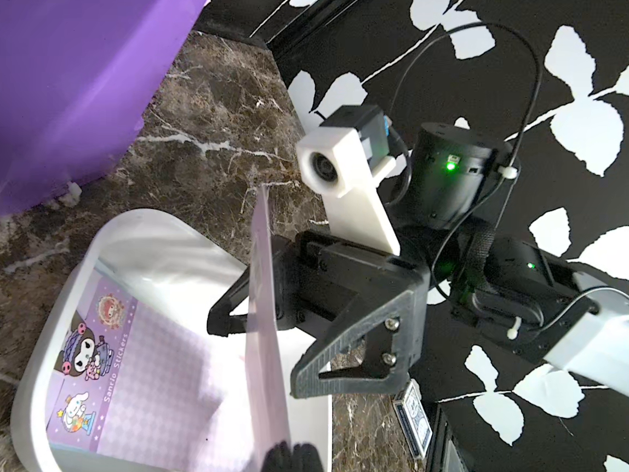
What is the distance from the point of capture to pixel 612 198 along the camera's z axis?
58.6cm

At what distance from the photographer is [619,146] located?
56.8cm

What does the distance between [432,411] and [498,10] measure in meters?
0.68

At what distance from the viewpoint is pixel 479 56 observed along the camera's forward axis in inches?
23.86

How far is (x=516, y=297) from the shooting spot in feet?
0.83

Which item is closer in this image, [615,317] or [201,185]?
[615,317]

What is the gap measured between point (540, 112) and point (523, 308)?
45.3 centimetres

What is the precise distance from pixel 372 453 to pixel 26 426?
44.5 cm

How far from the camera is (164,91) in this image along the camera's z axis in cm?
38.8

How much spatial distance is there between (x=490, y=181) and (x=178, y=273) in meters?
0.23

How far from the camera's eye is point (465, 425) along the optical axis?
29.87 inches

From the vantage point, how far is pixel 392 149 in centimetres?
23.0

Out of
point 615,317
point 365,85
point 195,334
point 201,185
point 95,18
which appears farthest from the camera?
point 365,85

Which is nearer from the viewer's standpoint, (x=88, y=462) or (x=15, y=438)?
(x=15, y=438)

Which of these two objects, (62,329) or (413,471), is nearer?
(62,329)

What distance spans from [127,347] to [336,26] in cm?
61.9

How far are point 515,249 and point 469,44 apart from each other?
43.9 cm

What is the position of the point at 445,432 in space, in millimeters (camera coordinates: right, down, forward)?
(254, 365, 738)

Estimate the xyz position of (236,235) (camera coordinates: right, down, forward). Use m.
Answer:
(-0.090, 0.000, 0.410)

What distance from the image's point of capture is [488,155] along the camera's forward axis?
0.781 ft

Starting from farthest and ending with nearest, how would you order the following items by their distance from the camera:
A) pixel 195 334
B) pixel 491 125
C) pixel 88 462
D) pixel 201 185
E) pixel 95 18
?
1. pixel 491 125
2. pixel 201 185
3. pixel 195 334
4. pixel 88 462
5. pixel 95 18

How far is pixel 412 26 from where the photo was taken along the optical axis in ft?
2.07

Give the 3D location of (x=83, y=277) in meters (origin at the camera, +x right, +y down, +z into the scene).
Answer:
(-0.128, 0.022, 0.192)
